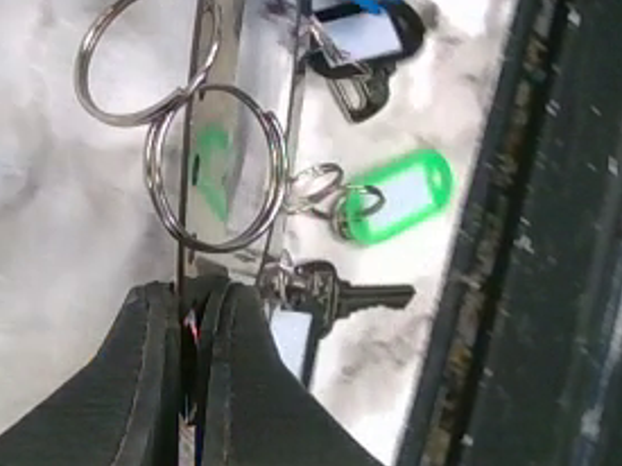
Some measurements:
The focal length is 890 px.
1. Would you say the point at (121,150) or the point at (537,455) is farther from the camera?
The point at (537,455)
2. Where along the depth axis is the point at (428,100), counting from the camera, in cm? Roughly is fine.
30 cm
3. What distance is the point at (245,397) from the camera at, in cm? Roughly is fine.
10 cm
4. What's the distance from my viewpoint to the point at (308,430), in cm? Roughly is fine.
9 cm
